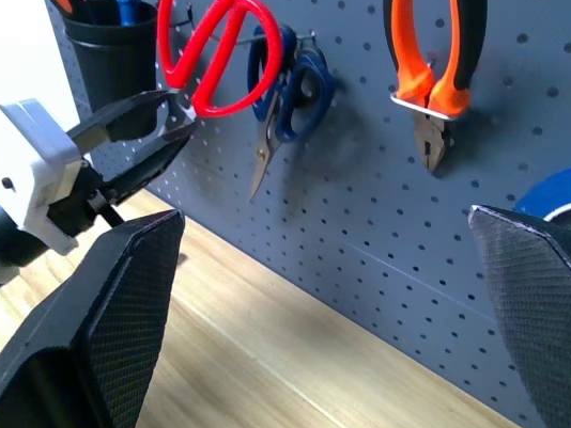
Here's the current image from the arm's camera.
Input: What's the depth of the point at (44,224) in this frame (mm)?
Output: 226 millimeters
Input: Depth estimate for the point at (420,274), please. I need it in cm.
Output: 38.6 centimeters
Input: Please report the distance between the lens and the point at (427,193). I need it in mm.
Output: 327 millimeters
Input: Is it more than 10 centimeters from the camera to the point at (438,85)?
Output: yes
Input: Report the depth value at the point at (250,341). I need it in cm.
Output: 43.5 centimeters
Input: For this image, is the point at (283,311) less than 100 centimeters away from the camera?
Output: yes
